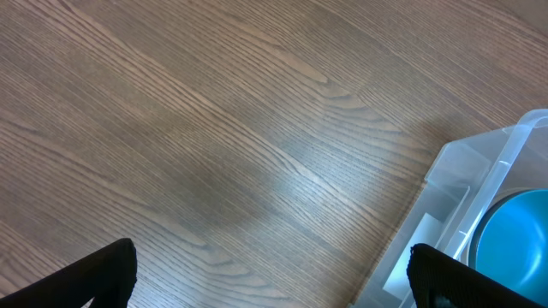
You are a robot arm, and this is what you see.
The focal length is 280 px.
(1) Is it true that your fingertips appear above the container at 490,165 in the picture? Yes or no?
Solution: no
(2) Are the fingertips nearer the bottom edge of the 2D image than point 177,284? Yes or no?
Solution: no
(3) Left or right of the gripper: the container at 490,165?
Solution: right
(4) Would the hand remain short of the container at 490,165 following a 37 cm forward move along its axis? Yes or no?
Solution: no
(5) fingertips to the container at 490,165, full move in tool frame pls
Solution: right: 22.4 cm, then down: 6.4 cm, then forward: 18.2 cm
